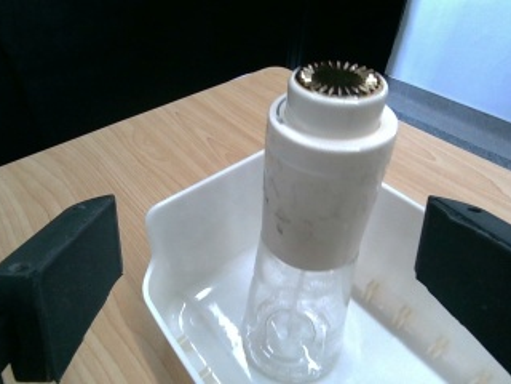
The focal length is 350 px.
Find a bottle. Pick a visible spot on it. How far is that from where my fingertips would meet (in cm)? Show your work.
Where the fingertips would meet: at (264, 218), depth ~ 11.2 cm
Bottle: at (332, 122), depth ~ 10.6 cm
Forward = object depth - fingertip depth = 10.6 - 11.2 = -0.6 cm
Right of the fingertips ~ 2.0 cm
Down from the fingertips ~ -3.0 cm
Straight-line distance = sqrt(forward**2 + right**2 + down**2) = sqrt((-0.6)**2 + 2.0**2 + (-3.0)**2) = 3.7 cm
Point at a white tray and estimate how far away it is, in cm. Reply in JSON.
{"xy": [408, 343], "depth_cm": 22.2}
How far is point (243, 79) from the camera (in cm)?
52.2
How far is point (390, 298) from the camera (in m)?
0.23
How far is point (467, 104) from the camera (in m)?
1.49
